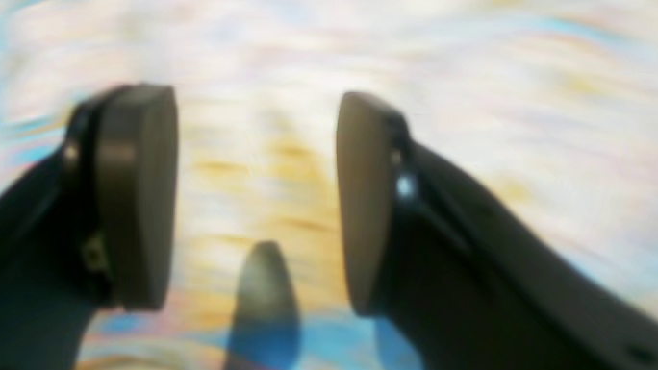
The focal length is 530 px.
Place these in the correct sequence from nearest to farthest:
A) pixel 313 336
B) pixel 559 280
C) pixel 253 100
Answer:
pixel 559 280
pixel 313 336
pixel 253 100

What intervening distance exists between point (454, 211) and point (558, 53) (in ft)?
0.459

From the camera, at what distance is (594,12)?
0.654 ft

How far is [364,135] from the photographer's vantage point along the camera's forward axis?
4.06 inches

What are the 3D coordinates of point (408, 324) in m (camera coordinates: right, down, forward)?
(0.013, 0.024, 0.097)

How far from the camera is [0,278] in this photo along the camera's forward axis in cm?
6.2

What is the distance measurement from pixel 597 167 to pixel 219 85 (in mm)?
136

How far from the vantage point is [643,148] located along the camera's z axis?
183mm

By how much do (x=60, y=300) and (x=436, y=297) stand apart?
59mm

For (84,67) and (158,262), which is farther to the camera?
(84,67)

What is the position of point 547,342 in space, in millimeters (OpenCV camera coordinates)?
(23, 17, 62)

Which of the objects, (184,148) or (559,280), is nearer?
(559,280)

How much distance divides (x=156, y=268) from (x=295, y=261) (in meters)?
0.091

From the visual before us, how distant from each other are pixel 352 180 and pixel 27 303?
2.56 inches

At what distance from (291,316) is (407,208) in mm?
106

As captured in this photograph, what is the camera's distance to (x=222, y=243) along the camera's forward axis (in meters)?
0.190

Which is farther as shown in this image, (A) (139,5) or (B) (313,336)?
(A) (139,5)

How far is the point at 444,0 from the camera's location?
8.19 inches

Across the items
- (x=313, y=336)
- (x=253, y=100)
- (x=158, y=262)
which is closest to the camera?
(x=158, y=262)

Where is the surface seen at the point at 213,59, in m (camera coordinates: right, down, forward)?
(-0.049, -0.053, 0.213)

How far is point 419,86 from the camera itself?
0.199 m

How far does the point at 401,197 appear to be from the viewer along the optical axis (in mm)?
85

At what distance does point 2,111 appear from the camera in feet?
0.719
